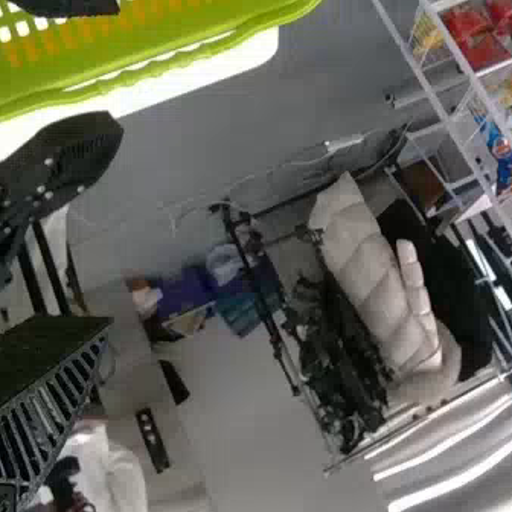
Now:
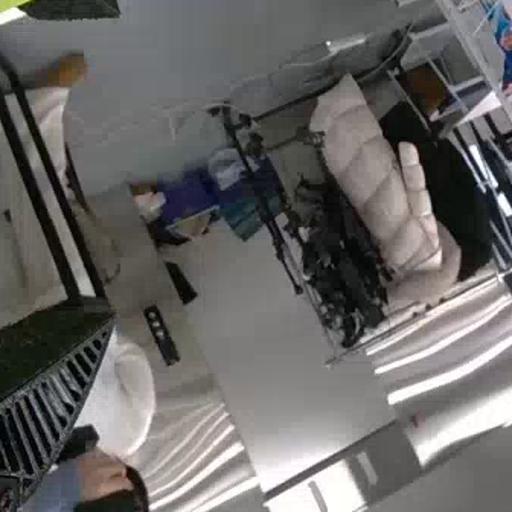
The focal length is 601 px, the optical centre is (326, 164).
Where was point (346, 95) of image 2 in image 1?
[345, 192]
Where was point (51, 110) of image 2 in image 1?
[55, 212]
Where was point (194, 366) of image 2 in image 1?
[184, 473]
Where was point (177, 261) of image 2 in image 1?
[171, 359]
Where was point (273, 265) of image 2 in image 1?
[270, 365]
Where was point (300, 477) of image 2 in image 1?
out of view
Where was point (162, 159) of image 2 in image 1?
[161, 254]
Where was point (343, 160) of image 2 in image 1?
[342, 257]
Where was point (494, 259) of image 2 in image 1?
[495, 359]
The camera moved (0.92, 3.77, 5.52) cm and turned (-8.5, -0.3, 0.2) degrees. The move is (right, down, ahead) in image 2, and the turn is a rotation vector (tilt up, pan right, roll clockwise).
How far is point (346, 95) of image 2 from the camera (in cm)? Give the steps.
In image 1: (345, 192)
Lens distortion: small
Corrected for the turn = (345, 192) rotated by (8.5, 0.3, -0.2) degrees = (348, 103)
Parallax in y = 103 - 95 = 8 px, too small to triangulate
Estimated depth: about 340.3 cm
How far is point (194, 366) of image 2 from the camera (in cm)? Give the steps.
In image 1: (184, 473)
Lens distortion: small
Corrected for the turn = (184, 473) rotated by (8.5, 0.3, -0.2) degrees = (197, 368)
Parallax in x = 197 - 194 = 3 px, too small to triangulate
Estimated depth: about 359.5 cm
